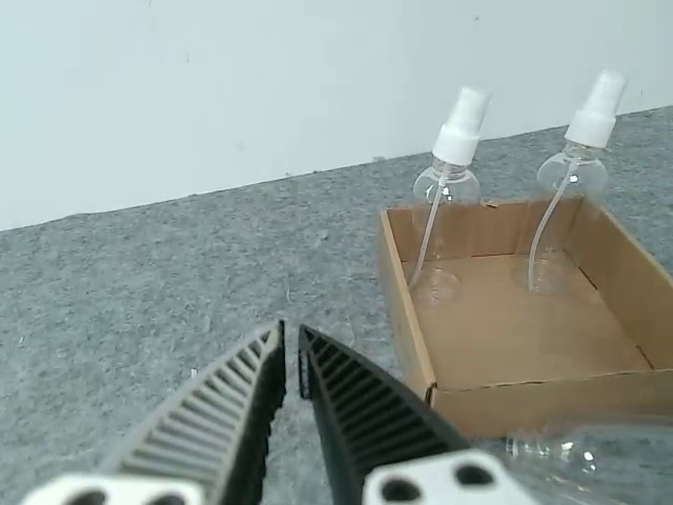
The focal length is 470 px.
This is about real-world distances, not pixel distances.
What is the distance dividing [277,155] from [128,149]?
166 millimetres

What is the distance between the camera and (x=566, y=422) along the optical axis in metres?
0.284

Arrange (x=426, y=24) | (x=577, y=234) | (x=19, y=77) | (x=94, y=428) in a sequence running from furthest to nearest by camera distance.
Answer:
1. (x=426, y=24)
2. (x=19, y=77)
3. (x=577, y=234)
4. (x=94, y=428)

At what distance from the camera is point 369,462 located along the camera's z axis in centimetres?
8.3

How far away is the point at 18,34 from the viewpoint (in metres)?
0.434

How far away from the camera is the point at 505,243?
0.430 meters

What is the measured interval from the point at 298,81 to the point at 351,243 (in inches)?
7.94

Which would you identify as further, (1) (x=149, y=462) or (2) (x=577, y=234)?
(2) (x=577, y=234)

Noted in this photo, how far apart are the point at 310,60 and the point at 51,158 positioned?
0.983 feet

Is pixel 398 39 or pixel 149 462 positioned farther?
pixel 398 39

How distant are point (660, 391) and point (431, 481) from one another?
272 mm

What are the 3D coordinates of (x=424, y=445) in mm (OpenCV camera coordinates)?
(16, 34, 85)

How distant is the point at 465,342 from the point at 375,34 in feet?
1.143

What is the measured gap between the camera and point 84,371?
1.236 ft

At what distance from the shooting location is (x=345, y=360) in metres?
0.114

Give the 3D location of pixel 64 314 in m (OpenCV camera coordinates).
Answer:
(-0.240, 0.051, 0.423)

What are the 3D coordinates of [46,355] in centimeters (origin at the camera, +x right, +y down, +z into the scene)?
(-23.6, 8.1, 39.0)

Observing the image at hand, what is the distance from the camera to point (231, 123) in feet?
1.779

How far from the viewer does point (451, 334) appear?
383 mm

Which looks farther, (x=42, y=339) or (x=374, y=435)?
(x=42, y=339)

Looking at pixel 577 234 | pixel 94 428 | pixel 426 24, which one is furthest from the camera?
pixel 426 24

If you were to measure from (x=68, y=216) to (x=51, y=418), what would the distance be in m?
0.274

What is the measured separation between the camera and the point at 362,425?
0.301 feet
